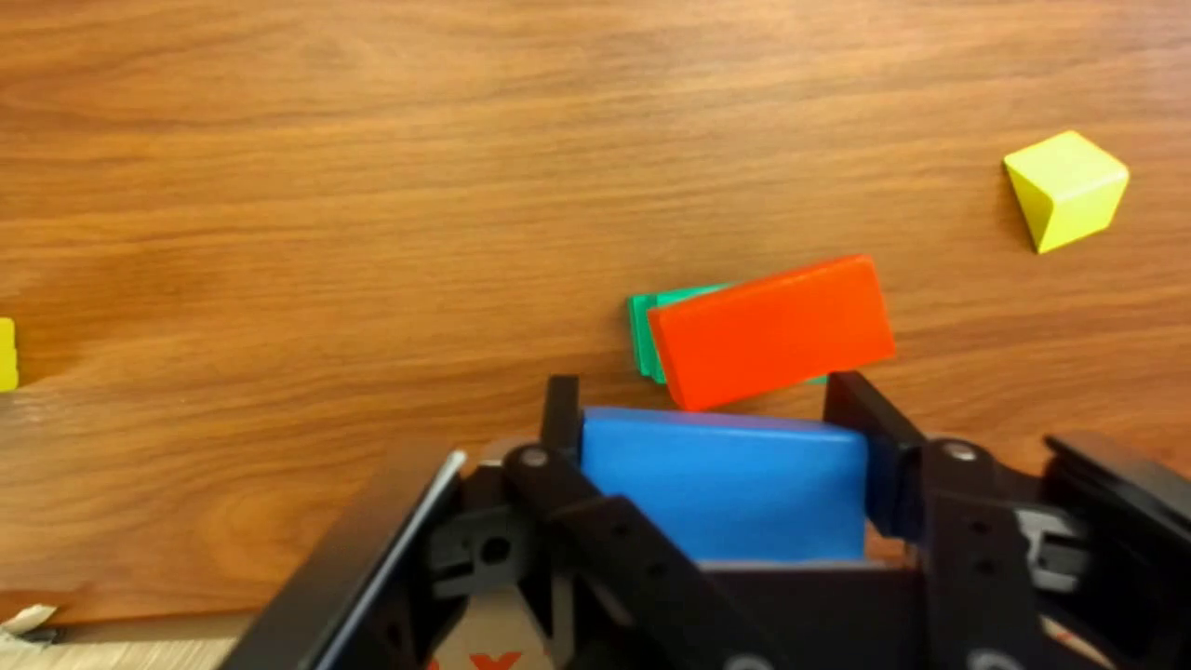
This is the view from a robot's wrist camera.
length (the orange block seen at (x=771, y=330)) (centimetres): 6
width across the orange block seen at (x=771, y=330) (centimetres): 3
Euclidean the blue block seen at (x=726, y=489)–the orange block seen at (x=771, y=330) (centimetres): 6
